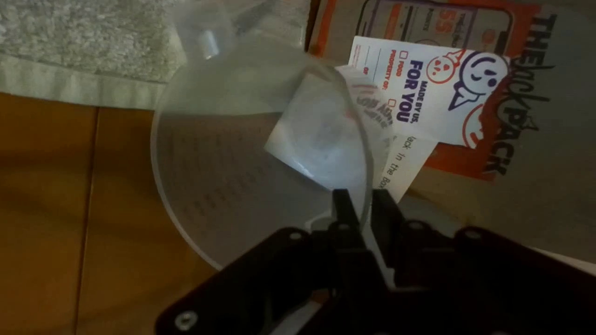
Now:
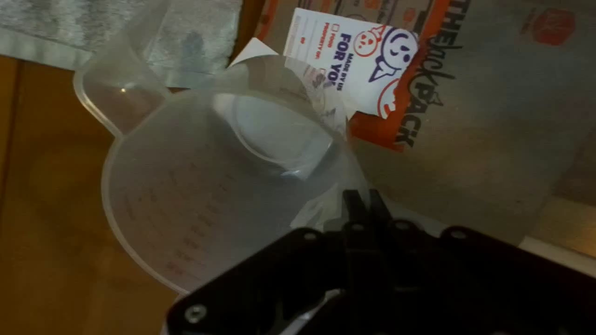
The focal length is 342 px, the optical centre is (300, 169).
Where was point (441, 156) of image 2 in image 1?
[540, 182]
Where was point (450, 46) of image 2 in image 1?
[539, 66]
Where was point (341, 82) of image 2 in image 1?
[416, 112]
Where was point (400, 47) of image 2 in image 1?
[484, 72]
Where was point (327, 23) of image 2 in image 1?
[393, 50]
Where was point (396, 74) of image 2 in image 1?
[480, 99]
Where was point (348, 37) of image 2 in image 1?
[419, 64]
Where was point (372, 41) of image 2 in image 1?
[449, 66]
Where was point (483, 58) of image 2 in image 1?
[579, 77]
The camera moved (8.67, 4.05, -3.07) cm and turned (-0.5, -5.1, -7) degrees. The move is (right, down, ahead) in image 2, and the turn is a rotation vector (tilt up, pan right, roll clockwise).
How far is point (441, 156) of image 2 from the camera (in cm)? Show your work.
Match in image 1: (540, 182)
Lens distortion: small
Corrected for the turn = (540, 182) rotated by (0.5, 5.1, 7) degrees = (585, 213)
Disparity in x = 585 - 441 = 144 px
Pixels from centre = 585 - 300 = 285 px
Depth = (focal length * move right - pixels from centre * move ahead) / disparity = (342 * 8.67 - 285 * (-3.07)) / 144 = (2965.14 - (-874.95)) / 144 = 3840.09 / 144 = 26.7 cm
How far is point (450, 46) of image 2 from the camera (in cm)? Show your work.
Match in image 1: (539, 66)
Lens distortion: small
Corrected for the turn = (539, 66) rotated by (0.5, 5.1, 7) degrees = (600, 89)
Disparity in x = 600 - 450 = 150 px
Pixels from centre = 600 - 300 = 300 px
Depth = (focal length * move right - pixels from centre * move ahead) / disparity = (342 * 8.67 - 300 * (-3.07)) / 150 = (2965.14 - (-921)) / 150 = 3886.14 / 150 = 25.9 cm
